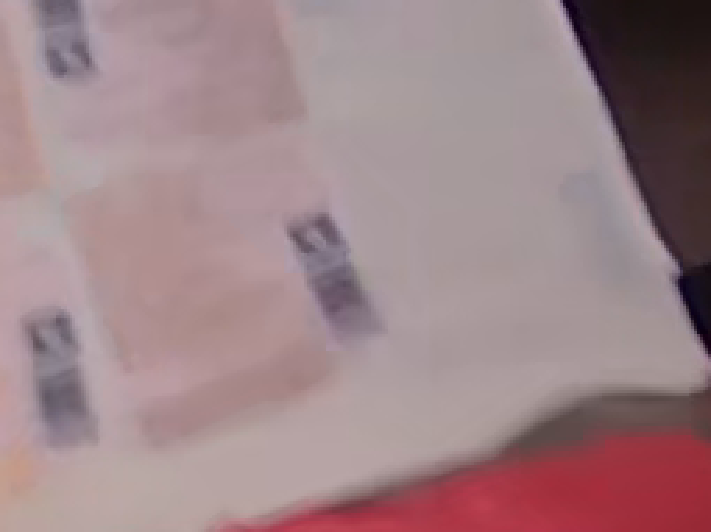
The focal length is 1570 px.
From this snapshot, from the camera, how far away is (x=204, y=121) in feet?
1.424

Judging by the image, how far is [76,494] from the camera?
1.289 ft

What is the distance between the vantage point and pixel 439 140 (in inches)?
16.91

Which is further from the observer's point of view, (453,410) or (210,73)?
(210,73)

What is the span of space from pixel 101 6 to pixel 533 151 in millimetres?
130

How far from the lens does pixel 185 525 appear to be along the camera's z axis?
387 millimetres

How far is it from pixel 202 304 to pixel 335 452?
55 millimetres

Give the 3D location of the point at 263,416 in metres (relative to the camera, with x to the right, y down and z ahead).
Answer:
(-0.023, 0.038, 0.398)

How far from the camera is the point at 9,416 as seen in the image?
403 millimetres

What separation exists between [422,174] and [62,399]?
0.112 meters

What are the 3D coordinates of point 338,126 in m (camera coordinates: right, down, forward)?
(-0.005, -0.039, 0.432)

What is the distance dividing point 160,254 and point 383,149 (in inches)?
2.65

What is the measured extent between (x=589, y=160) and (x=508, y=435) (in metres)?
0.081

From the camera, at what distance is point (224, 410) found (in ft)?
1.311

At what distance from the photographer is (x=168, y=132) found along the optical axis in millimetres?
433

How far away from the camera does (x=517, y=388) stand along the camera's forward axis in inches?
15.70

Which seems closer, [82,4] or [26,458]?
[26,458]

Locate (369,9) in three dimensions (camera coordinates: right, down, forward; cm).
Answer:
(0.4, -7.3, 44.1)

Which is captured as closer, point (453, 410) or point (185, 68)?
point (453, 410)

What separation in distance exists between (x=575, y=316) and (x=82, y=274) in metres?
0.130

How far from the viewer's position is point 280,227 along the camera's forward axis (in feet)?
1.384
